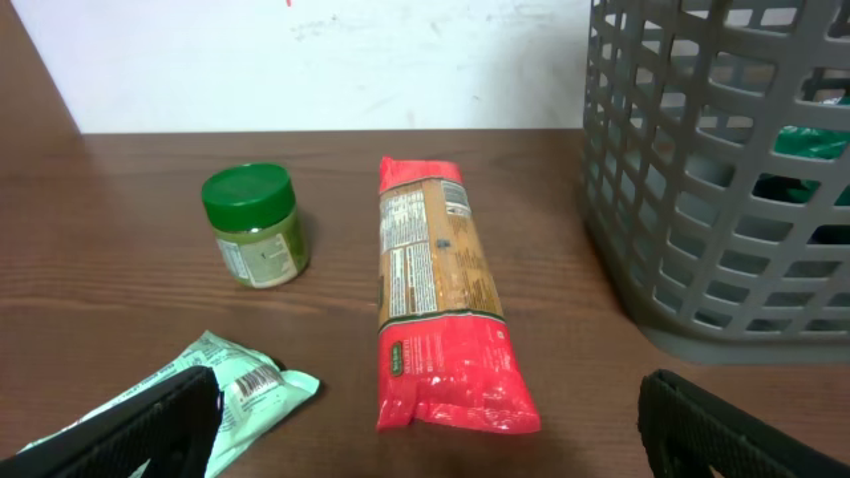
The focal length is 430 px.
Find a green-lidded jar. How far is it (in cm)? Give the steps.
Pixel: (246, 194)
Endpoints: (238, 166), (278, 284)
Span in the image = √((278 − 238)² + (284 − 166)²) = 125 px
True span ≈ 9.9 cm
Distance = focal length × true span / span in the image = 430 × 9.9 / 125 = 34.1 cm
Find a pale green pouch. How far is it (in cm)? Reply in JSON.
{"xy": [263, 391], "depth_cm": 24.0}
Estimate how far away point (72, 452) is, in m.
0.060
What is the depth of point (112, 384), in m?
0.284
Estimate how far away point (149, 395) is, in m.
0.077
